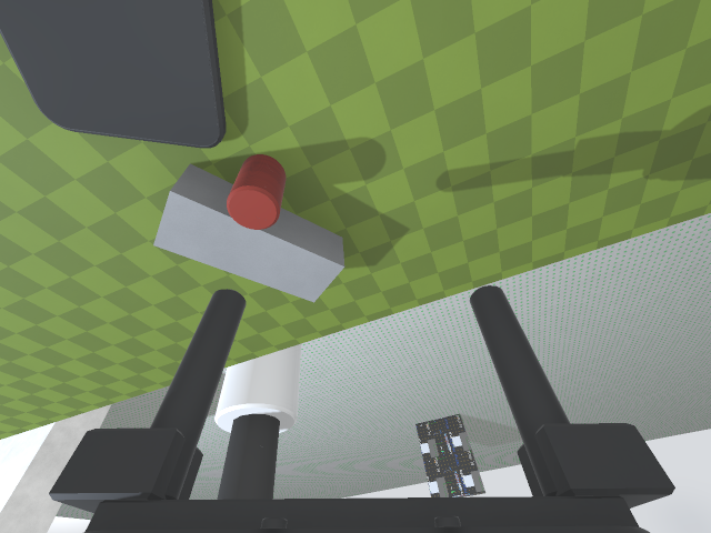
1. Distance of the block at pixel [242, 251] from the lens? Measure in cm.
16.0 cm
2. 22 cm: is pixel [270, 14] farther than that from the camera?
No
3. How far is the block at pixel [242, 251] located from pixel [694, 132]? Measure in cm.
25.5 cm
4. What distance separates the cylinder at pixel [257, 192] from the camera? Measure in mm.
129 mm
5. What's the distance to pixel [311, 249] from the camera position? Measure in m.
0.166 m
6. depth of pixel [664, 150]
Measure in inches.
6.7 in
